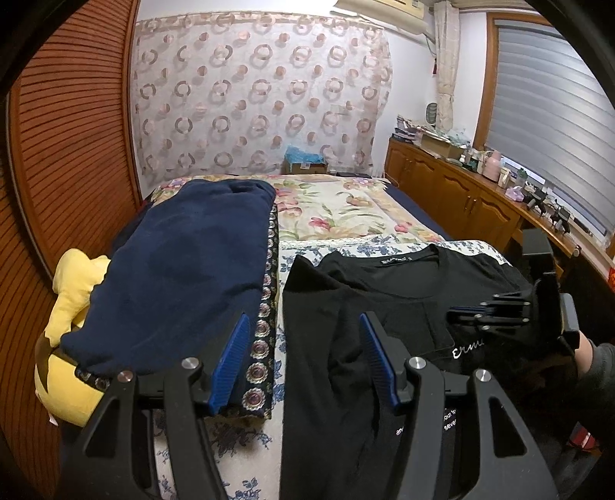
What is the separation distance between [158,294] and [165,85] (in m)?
2.036

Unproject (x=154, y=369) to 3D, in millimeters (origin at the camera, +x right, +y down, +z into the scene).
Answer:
(-93, 70, 113)

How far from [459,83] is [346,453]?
2.591 meters

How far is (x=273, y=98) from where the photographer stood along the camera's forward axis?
1.631 m

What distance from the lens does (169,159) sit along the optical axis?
1.673m

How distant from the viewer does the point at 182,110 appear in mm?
1466

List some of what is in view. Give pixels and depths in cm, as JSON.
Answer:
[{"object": "bed", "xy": [346, 208], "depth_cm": 114.4}, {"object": "folded navy garment", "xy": [185, 269], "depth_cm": 18.8}, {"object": "black T-shirt", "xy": [384, 308], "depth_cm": 27.9}]

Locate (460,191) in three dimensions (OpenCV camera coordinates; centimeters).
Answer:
(111.0, -46.2, 137.9)

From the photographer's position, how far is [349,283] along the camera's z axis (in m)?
0.305

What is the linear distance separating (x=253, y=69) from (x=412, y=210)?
1.616 m

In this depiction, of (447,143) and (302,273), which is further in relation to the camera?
(447,143)

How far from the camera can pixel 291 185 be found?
130.1 centimetres

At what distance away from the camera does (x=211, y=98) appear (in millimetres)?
1483

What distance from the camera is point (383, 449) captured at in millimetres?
144

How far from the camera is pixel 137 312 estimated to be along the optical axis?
153 millimetres

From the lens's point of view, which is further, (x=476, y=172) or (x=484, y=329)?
(x=476, y=172)

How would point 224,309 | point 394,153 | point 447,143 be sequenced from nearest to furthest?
point 224,309 → point 447,143 → point 394,153

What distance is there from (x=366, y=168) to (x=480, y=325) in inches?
84.55
